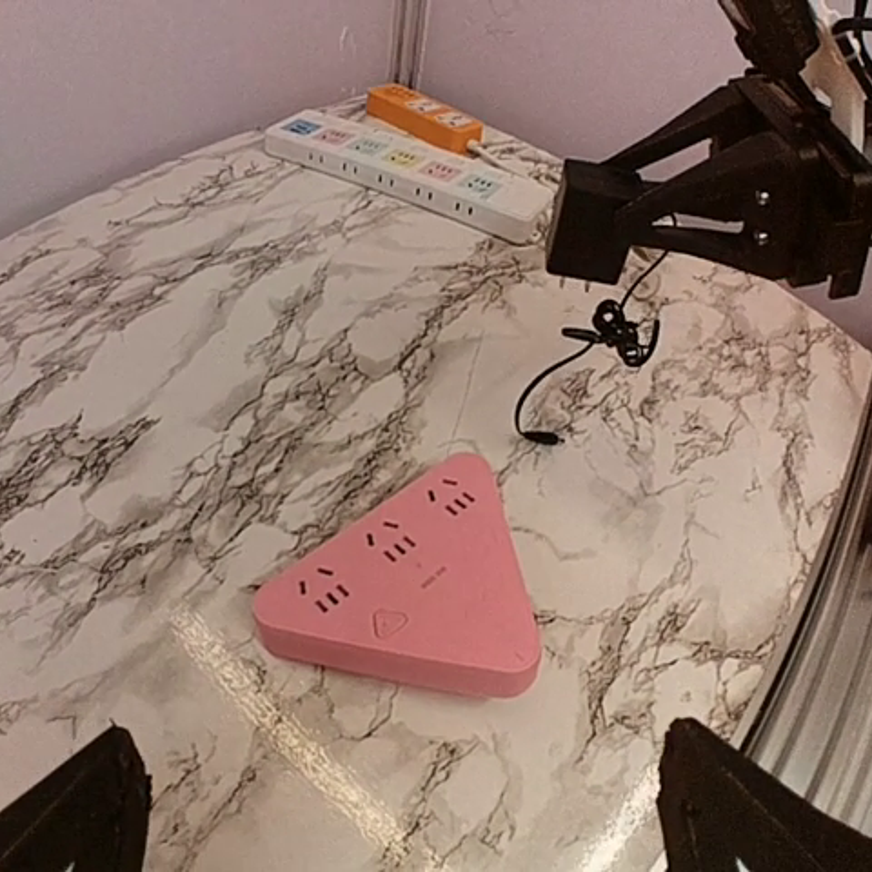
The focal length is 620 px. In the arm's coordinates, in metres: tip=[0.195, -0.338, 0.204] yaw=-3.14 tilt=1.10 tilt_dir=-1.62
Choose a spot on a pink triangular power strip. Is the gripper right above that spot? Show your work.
Pink triangular power strip: at (411, 598)
Going straight down, the gripper lands at: (363, 828)
Gap right in the image ≈ 0.018 m
Gap up in the image ≈ 0.102 m
Image right, in the arm's axes = (cos(yaw), sin(yaw)) = (cos(-3.14), sin(-3.14)) = (-1.000, -0.002)
Image up, in the arm's axes = (-sin(yaw), cos(yaw)) = (0.002, -1.000)
Move = gap right × image right + gap up × image up = 0.018 × (-1.000, -0.002) + 0.102 × (0.002, -1.000) = (-0.018, -0.102) m
Target = tip + move = (0.195, -0.338) + (-0.018, -0.102) = (0.177, -0.440) m
Length of the move = √((-0.018)² + (-0.102)²) = 0.104 m
Lined up (within 0.02 m)? 0.104 ≥ 0.02, so no
